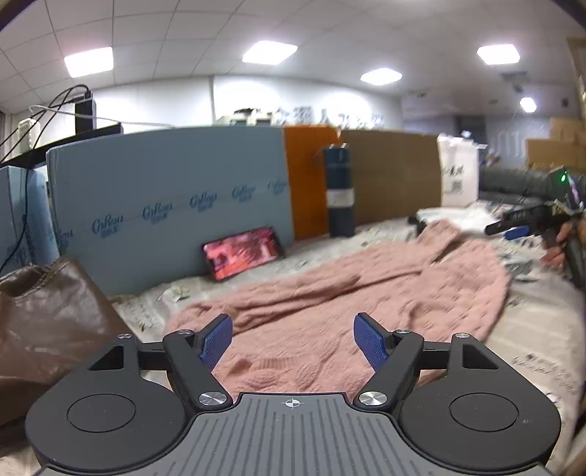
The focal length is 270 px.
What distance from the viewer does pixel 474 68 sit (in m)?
3.056

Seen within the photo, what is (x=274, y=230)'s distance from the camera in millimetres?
562

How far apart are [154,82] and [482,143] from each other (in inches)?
267.14

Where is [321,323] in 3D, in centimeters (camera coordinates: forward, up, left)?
(27.9, -7.5, -2.8)

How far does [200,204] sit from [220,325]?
1.224 feet

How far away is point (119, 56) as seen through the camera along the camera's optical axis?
205.3 cm

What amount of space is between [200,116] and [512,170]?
3.895 metres

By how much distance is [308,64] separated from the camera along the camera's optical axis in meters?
3.572

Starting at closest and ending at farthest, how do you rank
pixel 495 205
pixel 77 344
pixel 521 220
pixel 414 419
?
pixel 414 419 < pixel 77 344 < pixel 521 220 < pixel 495 205

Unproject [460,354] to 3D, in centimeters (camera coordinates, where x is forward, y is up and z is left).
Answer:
(7.5, -3.4, -5.6)

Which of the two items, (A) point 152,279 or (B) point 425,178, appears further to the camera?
(B) point 425,178

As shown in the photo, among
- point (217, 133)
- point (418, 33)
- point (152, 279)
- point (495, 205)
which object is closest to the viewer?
point (152, 279)

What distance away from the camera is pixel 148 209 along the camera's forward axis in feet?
1.274

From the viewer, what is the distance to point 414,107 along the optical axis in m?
5.364

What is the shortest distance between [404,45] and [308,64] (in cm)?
154.9

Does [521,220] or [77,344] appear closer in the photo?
[77,344]

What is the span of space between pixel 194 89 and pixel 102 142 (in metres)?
4.005

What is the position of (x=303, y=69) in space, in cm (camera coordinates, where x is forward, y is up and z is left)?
(378.6, 300.8, -15.7)

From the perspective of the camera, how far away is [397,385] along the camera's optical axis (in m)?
0.065

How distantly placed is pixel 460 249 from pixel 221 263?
0.444 meters

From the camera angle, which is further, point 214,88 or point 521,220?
point 214,88

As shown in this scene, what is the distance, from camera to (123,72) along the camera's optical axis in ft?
8.138

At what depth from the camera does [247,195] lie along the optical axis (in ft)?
1.699
